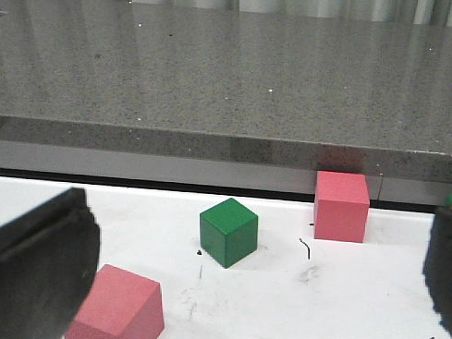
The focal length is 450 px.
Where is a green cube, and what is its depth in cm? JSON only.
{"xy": [228, 226], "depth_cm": 49.0}
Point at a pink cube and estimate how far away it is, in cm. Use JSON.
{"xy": [341, 201], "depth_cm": 52.3}
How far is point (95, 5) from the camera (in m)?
1.124
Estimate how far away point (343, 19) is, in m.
1.133
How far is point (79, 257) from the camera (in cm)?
8.8
